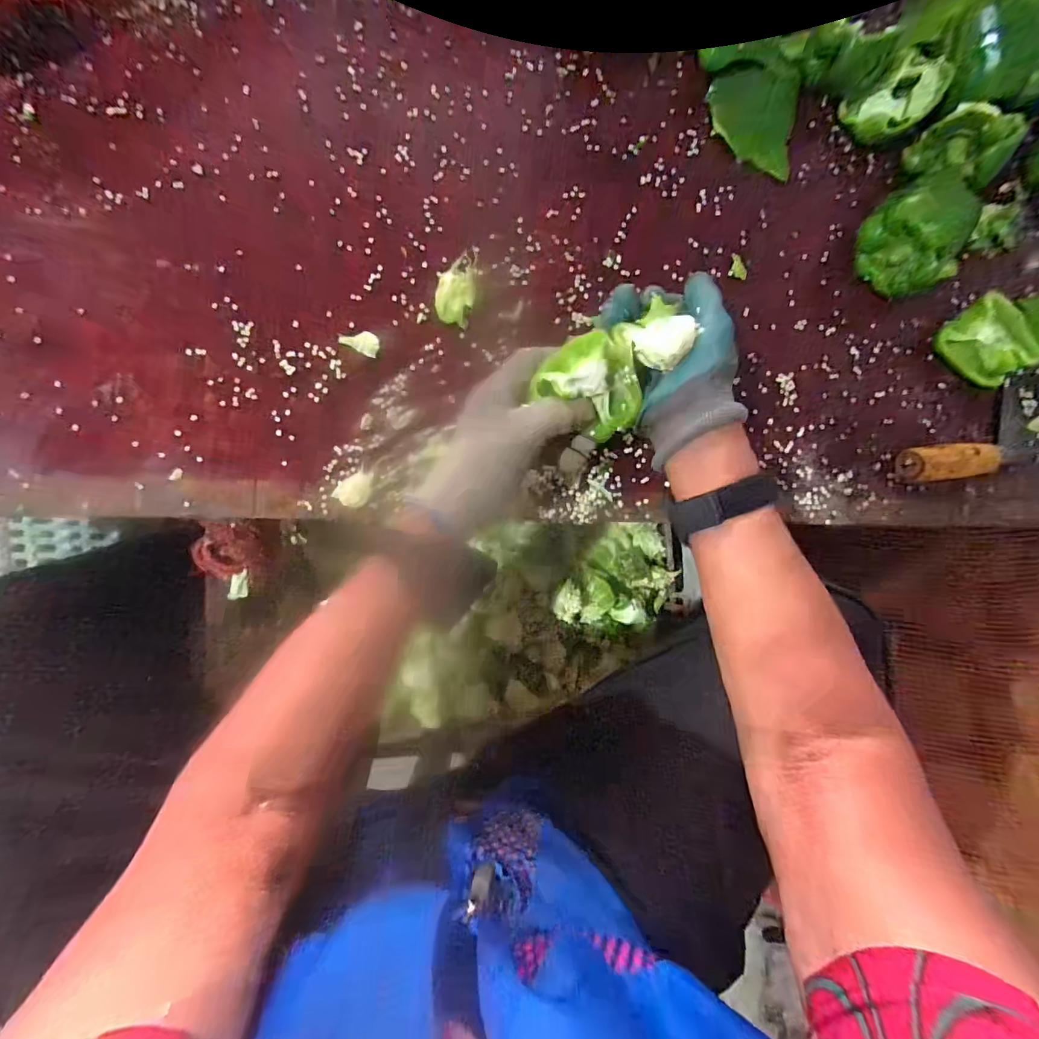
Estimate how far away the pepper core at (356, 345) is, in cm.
40.1
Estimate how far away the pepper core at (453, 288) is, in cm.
39.7
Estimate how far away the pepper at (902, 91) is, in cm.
43.0
